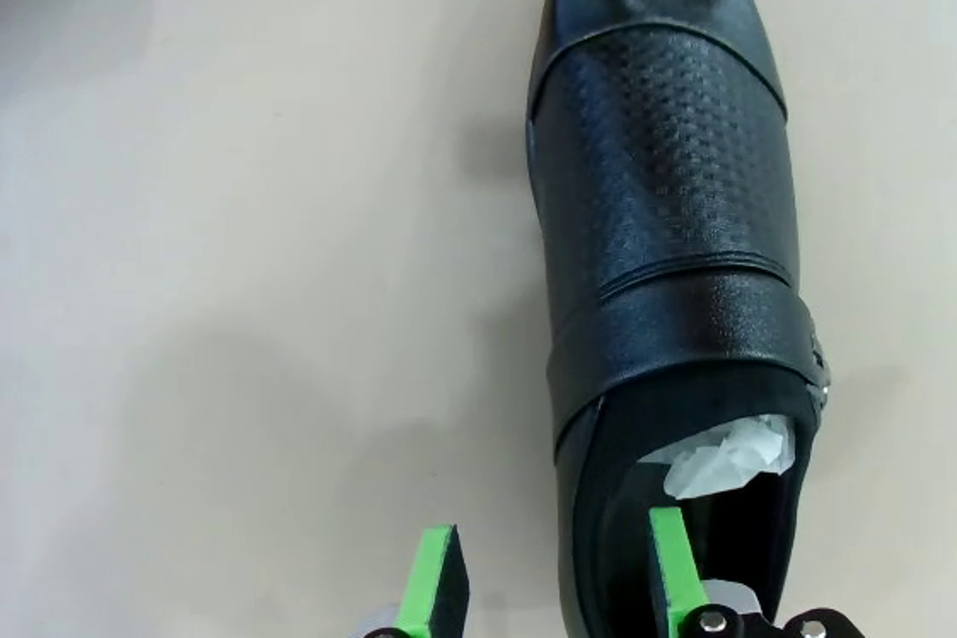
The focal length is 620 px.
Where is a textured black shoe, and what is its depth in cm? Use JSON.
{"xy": [657, 145], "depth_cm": 15.0}
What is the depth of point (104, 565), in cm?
23.6
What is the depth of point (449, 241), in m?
0.211
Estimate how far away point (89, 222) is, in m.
0.194
